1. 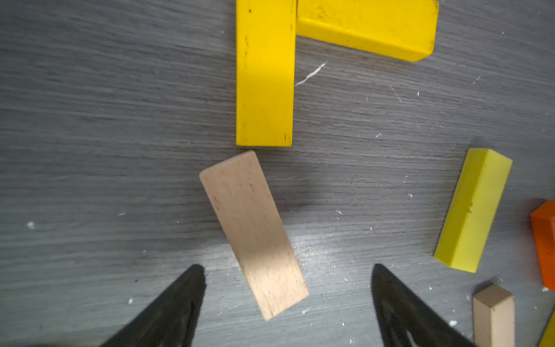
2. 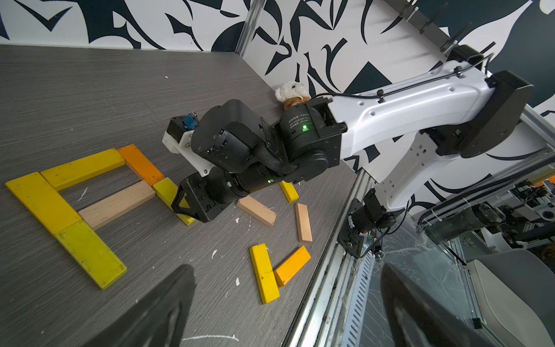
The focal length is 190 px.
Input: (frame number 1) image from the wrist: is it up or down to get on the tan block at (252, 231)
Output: Up.
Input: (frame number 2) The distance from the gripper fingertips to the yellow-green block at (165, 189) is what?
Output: Roughly 320 mm.
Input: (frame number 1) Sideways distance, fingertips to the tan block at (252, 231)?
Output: Left 15 mm.
